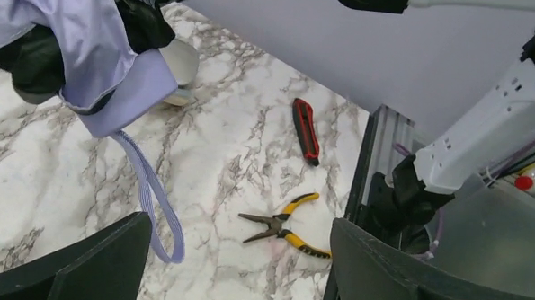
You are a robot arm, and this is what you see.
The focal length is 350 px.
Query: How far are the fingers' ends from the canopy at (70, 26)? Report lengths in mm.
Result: 97 millimeters.
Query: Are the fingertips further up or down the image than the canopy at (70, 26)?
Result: Down.
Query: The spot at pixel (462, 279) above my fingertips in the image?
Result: No.
